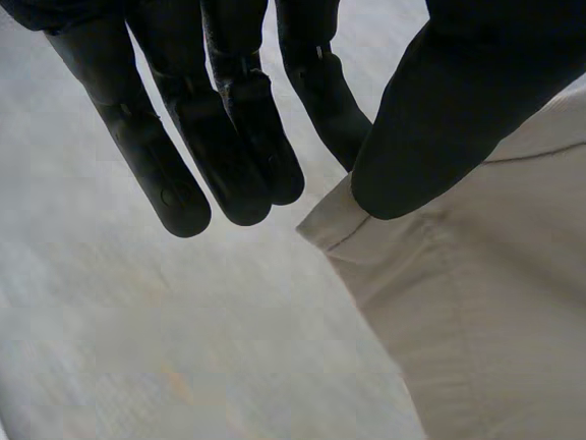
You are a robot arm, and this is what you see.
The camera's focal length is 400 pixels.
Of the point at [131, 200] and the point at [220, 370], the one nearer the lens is the point at [220, 370].
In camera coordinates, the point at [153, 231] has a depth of twenty-six inches.
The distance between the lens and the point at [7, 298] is twenty-five inches.
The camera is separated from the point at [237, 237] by twenty-five inches.
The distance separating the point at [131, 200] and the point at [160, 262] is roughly five inches.
